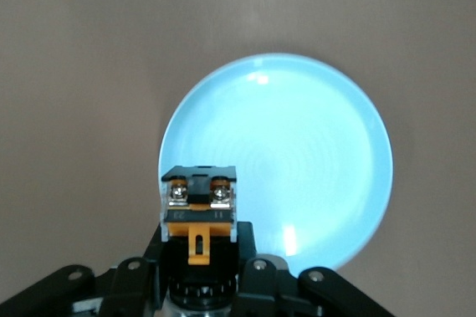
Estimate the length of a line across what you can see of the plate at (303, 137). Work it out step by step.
Physical size ≈ 18.3 cm
Opposite edges: (197, 84), (379, 223)
Size in the image = √((379 − 197)² + (223 − 84)²) = 229 px
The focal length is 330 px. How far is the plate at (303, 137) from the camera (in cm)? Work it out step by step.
Distance = focal length × physical size / size in the image = 330 × 18.3 / 229 = 26.4 cm
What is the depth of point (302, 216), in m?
0.28
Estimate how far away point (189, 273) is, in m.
0.13
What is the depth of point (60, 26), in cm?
26.7
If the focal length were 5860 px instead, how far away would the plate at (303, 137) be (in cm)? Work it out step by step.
Distance = focal length × physical size / size in the image = 5860 × 18.3 / 229 = 468.3 cm
